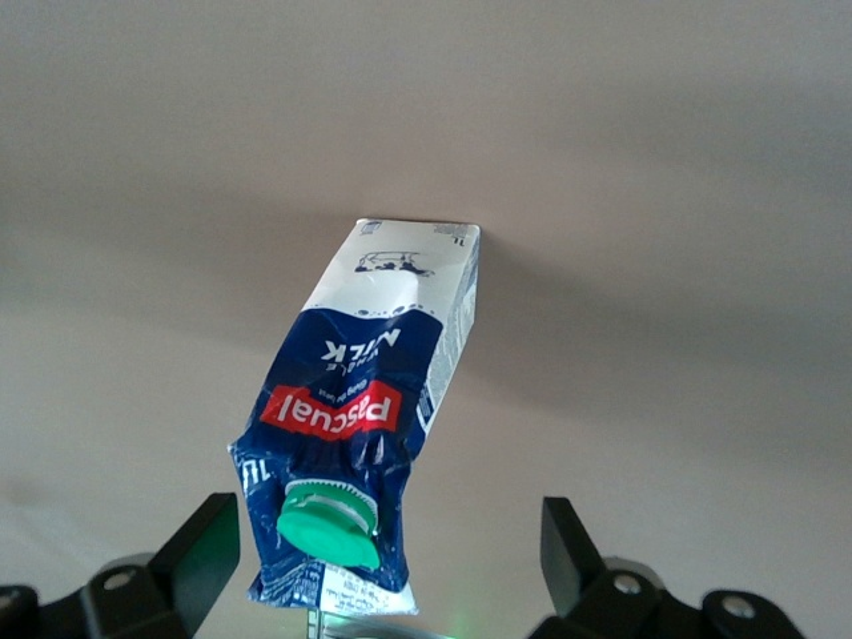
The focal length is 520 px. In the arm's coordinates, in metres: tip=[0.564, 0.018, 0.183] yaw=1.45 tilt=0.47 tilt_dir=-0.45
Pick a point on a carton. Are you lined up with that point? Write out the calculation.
Carton: pixel (360, 400)
Where the gripper would land: (395, 509)
Offset right in the picture ≈ -0.018 m
Offset up in the picture ≈ 0.020 m
Picture right, in the arm's axes = (cos(yaw), sin(yaw)) = (cos(1.45), sin(1.45)) = (0.121, 0.993)
Picture up, in the arm's axes = (-sin(yaw), cos(yaw)) = (-0.993, 0.121)
Move = offset right * picture right + offset up * picture up = -0.018 * (0.121, 0.993) + 0.020 * (-0.993, 0.121) = (-0.022, -0.015) m
Goal = tip + move = (0.564, 0.018) + (-0.022, -0.015) = (0.542, 0.003) m
Length of the move = sqrt((-0.022)^2 + (-0.015)^2) = 0.027 m
Lined up (within 0.02 m)? 0.027 >= 0.02, so no
